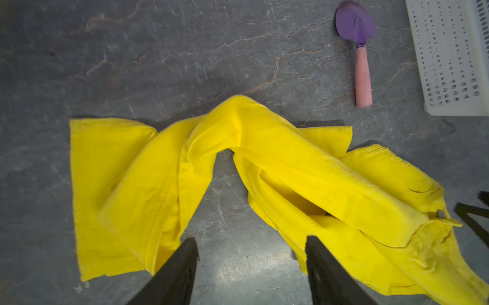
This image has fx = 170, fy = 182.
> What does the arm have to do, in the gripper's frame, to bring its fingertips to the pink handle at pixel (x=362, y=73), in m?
0.216 right, then 0.063 up, then 0.283 forward
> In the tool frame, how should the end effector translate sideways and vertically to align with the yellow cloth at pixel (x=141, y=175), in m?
0.142 left, then 0.045 down
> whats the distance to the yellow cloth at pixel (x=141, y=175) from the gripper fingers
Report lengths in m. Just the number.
0.198
